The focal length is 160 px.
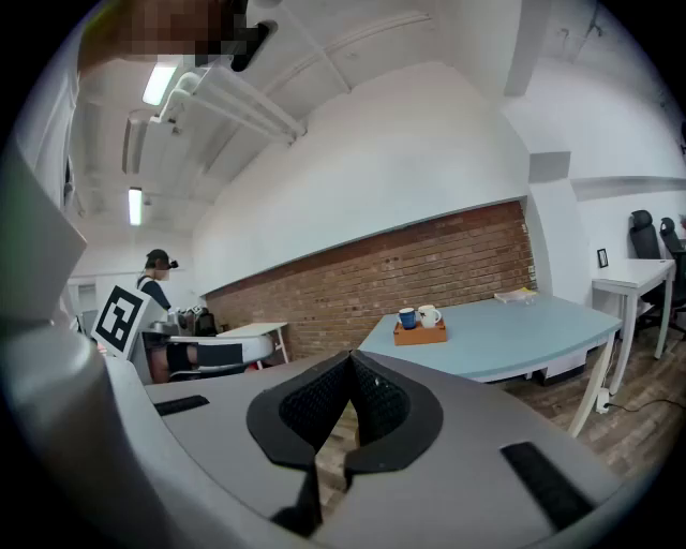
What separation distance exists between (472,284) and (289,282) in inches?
67.69

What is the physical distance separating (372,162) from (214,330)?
3773 millimetres

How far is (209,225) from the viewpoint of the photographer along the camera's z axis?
2.55m

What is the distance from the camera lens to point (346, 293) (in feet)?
4.75

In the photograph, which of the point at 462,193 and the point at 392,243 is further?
the point at 392,243

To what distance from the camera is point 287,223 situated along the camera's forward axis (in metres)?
1.54

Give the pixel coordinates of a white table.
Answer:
[639,282]

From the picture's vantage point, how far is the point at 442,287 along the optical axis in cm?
110.1

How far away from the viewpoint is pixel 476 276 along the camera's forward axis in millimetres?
987

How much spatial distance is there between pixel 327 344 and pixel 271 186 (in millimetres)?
1876

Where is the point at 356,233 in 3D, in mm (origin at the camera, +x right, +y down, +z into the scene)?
(53, -312, 1229)

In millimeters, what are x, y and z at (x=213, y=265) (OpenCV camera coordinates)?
(-2471, -149, 2453)

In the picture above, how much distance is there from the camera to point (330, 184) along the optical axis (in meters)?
1.31

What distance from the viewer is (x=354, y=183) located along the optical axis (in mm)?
1211

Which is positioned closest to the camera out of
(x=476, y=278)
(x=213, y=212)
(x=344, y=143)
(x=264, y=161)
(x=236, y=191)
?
(x=476, y=278)

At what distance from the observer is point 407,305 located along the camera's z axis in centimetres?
121.8

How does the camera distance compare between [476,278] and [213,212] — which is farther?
[213,212]

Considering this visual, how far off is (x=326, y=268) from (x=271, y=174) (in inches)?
52.85
